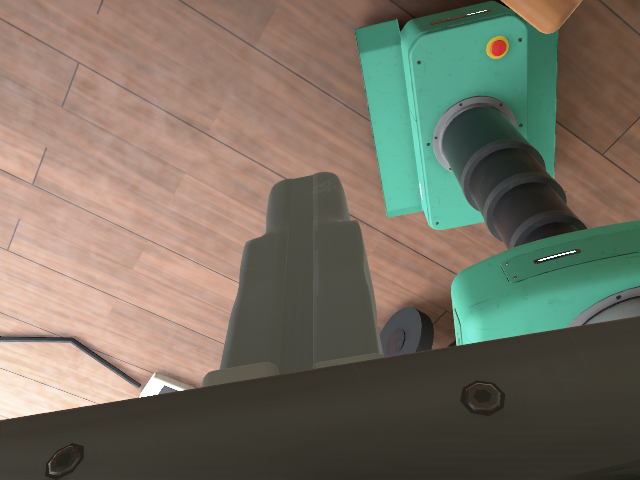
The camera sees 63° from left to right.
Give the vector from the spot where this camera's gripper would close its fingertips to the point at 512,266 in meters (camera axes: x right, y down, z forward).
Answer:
(0.228, 0.041, 0.456)

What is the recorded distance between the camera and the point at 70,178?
1.542 m

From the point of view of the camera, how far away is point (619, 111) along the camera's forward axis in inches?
56.97

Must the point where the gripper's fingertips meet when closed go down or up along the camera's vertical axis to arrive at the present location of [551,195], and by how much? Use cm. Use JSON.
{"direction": "up", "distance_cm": 6.4}

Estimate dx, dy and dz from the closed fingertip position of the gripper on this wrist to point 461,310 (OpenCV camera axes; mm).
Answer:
(170, 94, 463)

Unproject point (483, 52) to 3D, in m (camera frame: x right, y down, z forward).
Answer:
(0.354, -0.406, 1.126)

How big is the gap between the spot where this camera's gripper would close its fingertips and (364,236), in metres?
1.517

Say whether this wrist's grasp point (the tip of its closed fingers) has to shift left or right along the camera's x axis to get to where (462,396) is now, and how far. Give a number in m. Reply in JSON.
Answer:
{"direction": "right", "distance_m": 0.019}

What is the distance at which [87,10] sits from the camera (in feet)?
4.242

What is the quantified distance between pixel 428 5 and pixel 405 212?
0.545 meters

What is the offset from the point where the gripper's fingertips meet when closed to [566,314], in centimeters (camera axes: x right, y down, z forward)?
(27.6, 9.3, 42.4)

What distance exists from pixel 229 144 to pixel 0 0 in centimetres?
64.9

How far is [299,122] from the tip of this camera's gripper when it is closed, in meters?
1.342

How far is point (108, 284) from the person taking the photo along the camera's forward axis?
5.765 ft

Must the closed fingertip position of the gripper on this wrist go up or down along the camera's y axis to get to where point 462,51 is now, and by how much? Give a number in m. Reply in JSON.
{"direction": "up", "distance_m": 0.398}

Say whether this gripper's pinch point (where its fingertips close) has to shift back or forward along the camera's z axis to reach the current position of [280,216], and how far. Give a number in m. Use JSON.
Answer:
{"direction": "back", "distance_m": 0.023}

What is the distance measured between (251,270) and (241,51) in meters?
1.347

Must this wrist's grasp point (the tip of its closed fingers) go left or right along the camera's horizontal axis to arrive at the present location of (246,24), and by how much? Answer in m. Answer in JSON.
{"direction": "left", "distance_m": 0.183}

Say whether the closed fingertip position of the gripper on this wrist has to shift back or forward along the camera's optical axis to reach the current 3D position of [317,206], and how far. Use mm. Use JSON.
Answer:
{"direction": "back", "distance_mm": 23}

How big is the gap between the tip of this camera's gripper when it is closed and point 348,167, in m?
1.397
